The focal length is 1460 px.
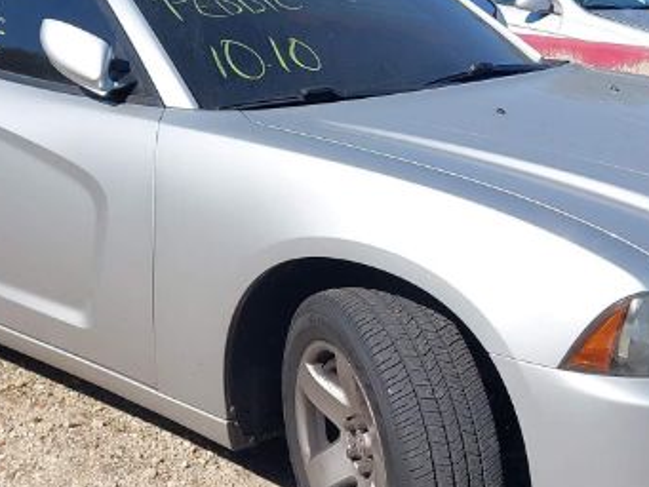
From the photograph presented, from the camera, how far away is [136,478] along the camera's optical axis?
4.32m

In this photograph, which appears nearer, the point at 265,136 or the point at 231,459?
the point at 265,136

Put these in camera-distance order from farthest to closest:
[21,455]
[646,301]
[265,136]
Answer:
[21,455] → [265,136] → [646,301]

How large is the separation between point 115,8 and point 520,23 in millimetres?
6266

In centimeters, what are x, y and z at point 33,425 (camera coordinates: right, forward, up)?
(-95, 470, -59)

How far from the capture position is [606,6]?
34.2 feet

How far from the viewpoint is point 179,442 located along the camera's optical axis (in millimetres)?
4594

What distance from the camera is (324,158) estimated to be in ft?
11.9

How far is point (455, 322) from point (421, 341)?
0.36ft

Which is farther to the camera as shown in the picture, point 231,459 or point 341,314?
point 231,459

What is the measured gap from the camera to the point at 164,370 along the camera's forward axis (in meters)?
4.00

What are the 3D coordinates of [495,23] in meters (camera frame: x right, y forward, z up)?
(0.58, 5.04, 0.75)

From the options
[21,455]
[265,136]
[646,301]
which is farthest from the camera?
[21,455]

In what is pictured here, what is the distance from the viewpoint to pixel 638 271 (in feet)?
10.3

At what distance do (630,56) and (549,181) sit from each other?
636 centimetres

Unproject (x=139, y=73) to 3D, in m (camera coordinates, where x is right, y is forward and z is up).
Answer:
(-0.52, 4.10, 0.48)

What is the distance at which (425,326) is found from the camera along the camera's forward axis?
135 inches

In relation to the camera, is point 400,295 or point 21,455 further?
point 21,455

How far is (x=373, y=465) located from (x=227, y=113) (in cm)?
107

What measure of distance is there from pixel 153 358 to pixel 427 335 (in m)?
0.95

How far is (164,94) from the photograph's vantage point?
13.2 ft

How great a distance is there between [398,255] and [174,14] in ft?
4.11

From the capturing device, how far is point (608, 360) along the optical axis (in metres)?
3.15
